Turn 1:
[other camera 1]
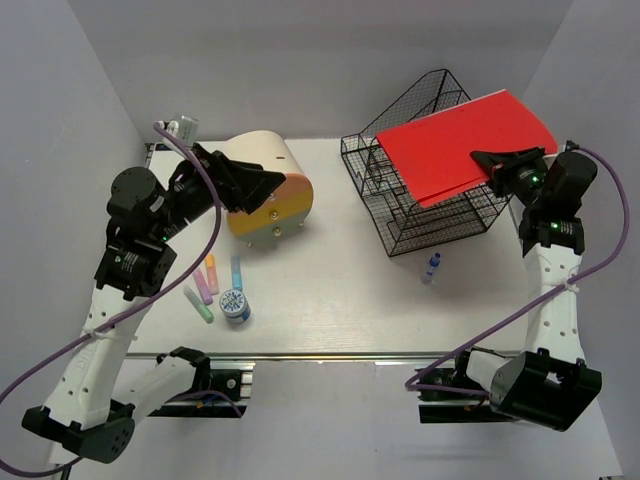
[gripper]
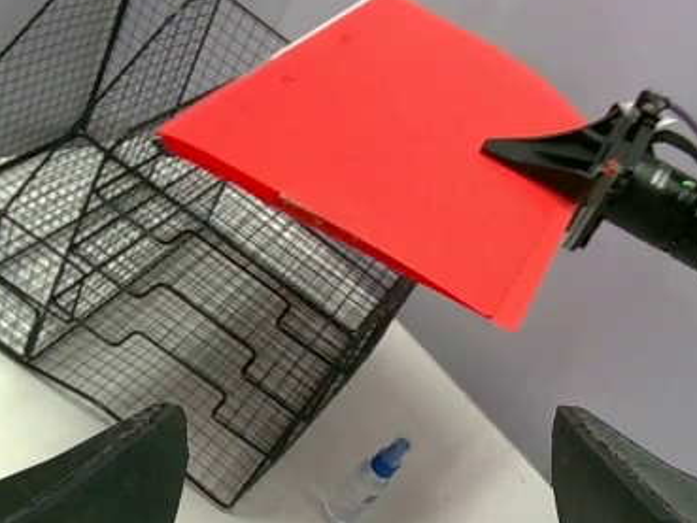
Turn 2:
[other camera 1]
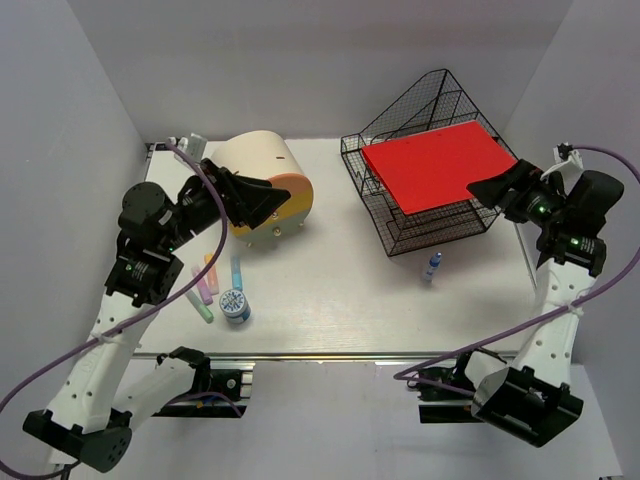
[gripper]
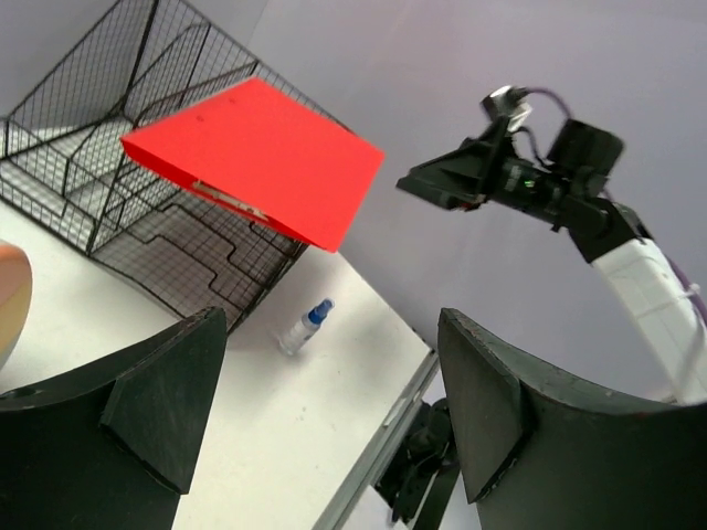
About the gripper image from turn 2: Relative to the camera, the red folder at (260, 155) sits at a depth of 52 cm.
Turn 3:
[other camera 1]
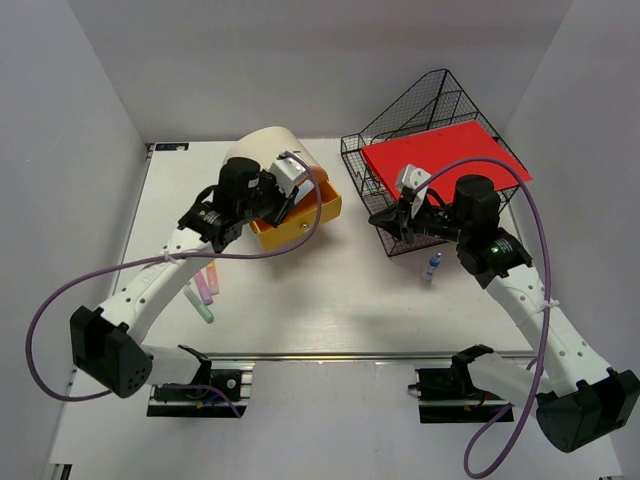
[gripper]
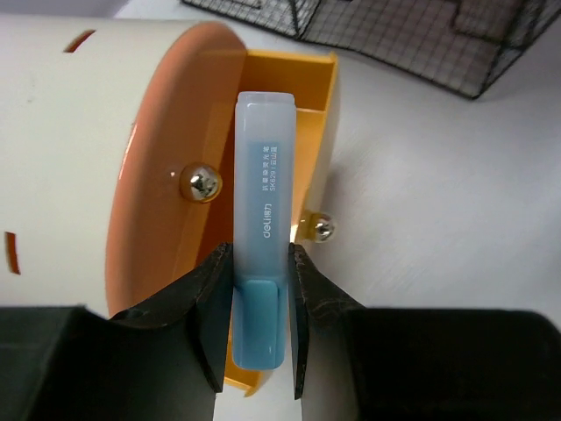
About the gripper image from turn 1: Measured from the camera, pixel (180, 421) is 15 cm away.
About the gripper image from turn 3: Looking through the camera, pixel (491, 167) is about 36 cm away.
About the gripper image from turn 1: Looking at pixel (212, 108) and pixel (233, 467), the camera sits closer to pixel (212, 108).
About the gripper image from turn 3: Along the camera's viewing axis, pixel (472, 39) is 38 cm out.
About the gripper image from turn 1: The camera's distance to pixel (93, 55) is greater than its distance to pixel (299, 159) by 33 cm.
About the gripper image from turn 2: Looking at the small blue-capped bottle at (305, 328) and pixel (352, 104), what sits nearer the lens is the small blue-capped bottle at (305, 328).
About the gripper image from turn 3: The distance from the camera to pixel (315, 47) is 42 cm.
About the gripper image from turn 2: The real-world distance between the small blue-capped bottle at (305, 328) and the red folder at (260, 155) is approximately 25 cm.
